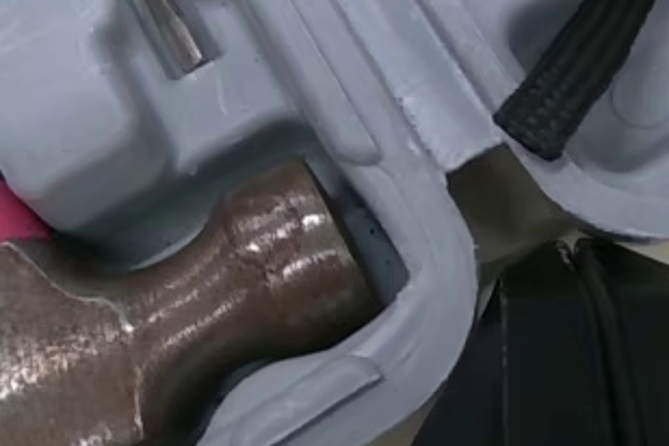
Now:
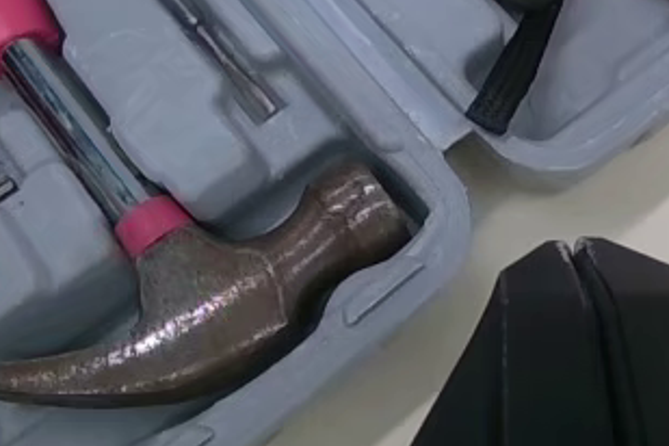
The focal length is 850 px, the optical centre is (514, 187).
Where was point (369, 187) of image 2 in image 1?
[311, 219]
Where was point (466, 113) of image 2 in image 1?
[496, 114]
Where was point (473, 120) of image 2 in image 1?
[505, 128]
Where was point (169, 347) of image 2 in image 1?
out of view
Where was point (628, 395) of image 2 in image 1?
on the gripper
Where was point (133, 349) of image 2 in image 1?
out of view
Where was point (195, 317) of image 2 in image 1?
out of view
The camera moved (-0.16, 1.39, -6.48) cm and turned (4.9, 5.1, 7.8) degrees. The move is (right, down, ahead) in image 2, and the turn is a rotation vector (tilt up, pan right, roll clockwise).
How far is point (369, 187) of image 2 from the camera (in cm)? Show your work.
In image 1: (311, 219)
Lens distortion: small
Without the rotation = (311, 219) rotated by (-4.9, -5.1, -7.8) degrees = (239, 327)
Shift in y = 327 - 187 = 140 px
Pixels from centre = 327 - 187 = 140 px
Depth = (focal length * move down - pixels from centre * move ahead) / shift = (850 * 1.39 - 140 * (-6.48)) / 140 = (1181.5 - (-907.2)) / 140 = 2088.7 / 140 = 14.9 cm
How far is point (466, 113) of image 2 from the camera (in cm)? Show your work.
In image 1: (496, 114)
Lens distortion: small
Without the rotation = (496, 114) rotated by (-4.9, -5.1, -7.8) degrees = (416, 195)
Shift in y = 195 - 113 = 82 px
Pixels from centre = 195 - 187 = 8 px
Depth = (focal length * move down - pixels from centre * move ahead) / shift = (850 * 1.39 - 8 * (-6.48)) / 82 = (1181.5 - (-51.84)) / 82 = 1233.34 / 82 = 15.0 cm
